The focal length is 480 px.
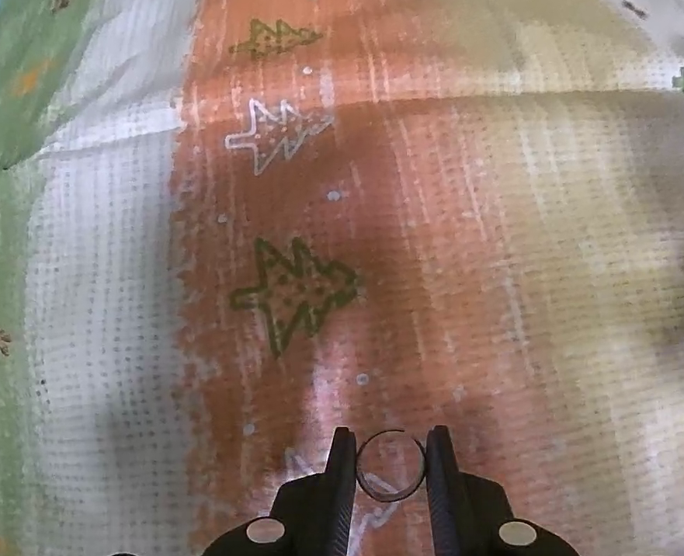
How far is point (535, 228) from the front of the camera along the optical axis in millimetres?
156

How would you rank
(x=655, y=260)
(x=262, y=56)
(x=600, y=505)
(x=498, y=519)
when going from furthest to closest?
(x=262, y=56) > (x=655, y=260) > (x=600, y=505) > (x=498, y=519)

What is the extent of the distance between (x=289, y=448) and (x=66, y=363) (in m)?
0.087

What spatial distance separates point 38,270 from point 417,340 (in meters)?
0.147

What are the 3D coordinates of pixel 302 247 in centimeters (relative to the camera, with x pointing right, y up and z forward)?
(-1.3, 1.0, 15.8)

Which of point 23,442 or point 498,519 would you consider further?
point 23,442

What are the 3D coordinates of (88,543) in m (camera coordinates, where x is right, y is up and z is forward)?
(-0.086, -0.083, 0.123)

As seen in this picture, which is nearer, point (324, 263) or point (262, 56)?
point (324, 263)

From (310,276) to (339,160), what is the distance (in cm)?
4.6

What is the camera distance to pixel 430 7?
20.2cm

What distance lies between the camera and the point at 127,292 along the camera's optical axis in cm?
15.5

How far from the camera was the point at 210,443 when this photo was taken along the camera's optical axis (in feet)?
0.440

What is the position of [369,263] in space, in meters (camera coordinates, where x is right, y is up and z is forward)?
(0.009, 0.005, 0.155)

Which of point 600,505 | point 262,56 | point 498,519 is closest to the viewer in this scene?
point 498,519

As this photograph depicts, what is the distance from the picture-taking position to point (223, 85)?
18.9cm

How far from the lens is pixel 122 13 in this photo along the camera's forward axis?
0.223 metres

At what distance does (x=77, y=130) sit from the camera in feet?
0.613

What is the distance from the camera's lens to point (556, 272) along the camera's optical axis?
0.150m

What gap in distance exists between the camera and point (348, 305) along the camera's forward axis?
0.150 m

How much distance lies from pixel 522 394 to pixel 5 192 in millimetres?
230

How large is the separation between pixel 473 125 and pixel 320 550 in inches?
6.13

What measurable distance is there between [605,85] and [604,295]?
0.332 ft

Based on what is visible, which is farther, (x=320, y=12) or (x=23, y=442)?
(x=320, y=12)
